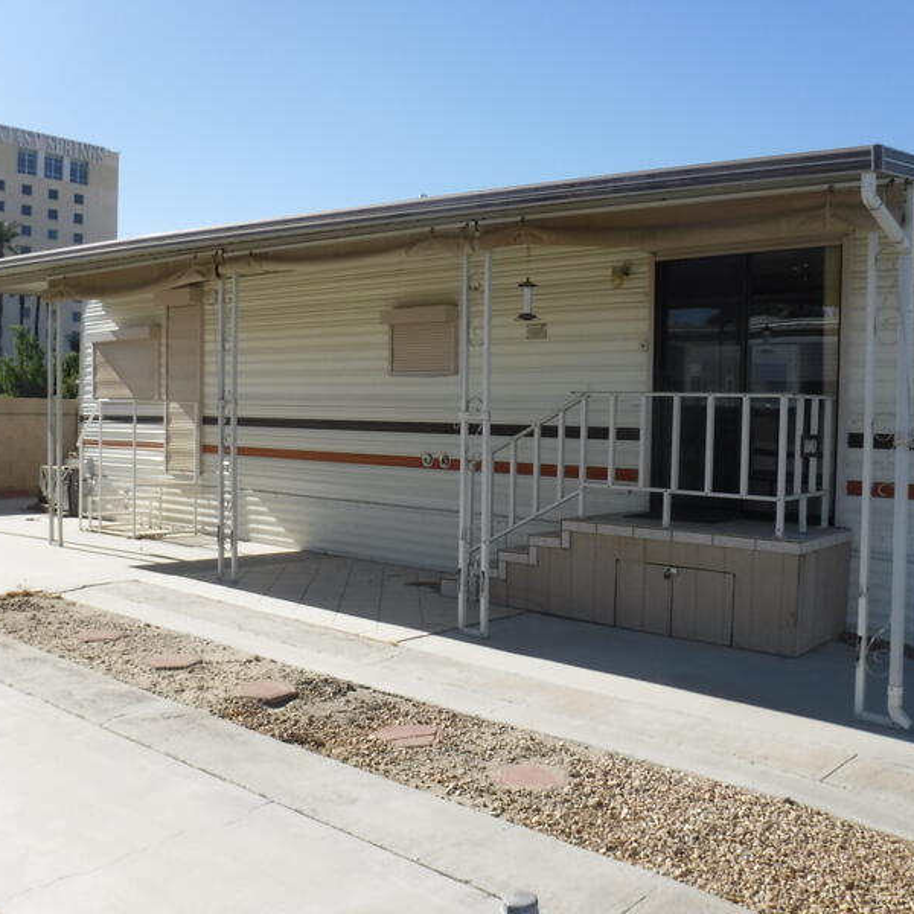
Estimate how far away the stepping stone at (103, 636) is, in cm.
656.2
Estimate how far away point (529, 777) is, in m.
4.27
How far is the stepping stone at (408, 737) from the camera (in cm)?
478.9
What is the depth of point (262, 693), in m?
5.40
